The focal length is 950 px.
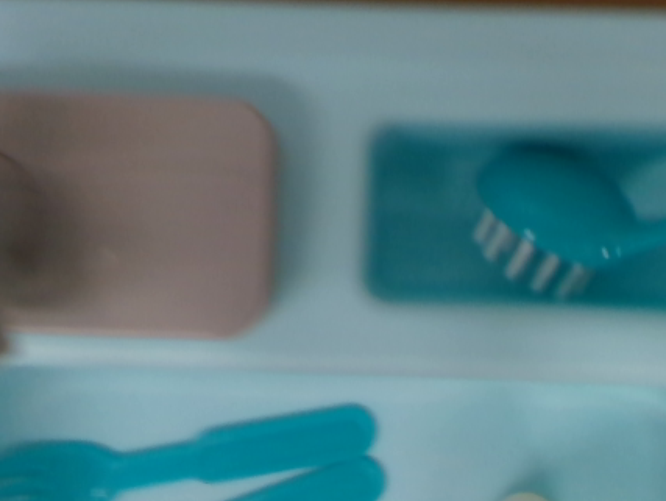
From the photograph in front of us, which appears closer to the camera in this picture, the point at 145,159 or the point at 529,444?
the point at 145,159

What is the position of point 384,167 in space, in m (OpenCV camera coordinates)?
(0.012, -0.020, 0.227)

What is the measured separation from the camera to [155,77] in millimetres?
201

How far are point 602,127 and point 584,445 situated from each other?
9.9 centimetres

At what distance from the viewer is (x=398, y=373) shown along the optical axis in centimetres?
20.6

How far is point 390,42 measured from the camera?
7.93 inches

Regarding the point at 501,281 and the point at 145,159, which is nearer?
the point at 145,159

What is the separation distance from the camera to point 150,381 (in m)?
0.27

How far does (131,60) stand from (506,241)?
0.09 metres

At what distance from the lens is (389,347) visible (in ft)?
0.67

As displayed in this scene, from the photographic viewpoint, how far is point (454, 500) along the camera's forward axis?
0.26m

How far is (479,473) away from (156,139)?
0.14 m

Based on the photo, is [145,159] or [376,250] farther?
[376,250]

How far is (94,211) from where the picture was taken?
189mm

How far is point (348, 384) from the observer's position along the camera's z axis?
264 millimetres

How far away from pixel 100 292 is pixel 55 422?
9.4 centimetres

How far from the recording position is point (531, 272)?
218 mm

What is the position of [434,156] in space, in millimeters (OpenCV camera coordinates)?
(25, -23, 236)

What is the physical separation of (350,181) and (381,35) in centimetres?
3.1

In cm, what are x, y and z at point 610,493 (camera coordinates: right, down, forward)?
(7.8, 6.8, 26.3)

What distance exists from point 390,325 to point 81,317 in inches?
2.50

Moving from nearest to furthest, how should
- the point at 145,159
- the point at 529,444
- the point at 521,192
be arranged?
the point at 145,159
the point at 521,192
the point at 529,444

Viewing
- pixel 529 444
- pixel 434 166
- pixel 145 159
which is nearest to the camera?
pixel 145 159
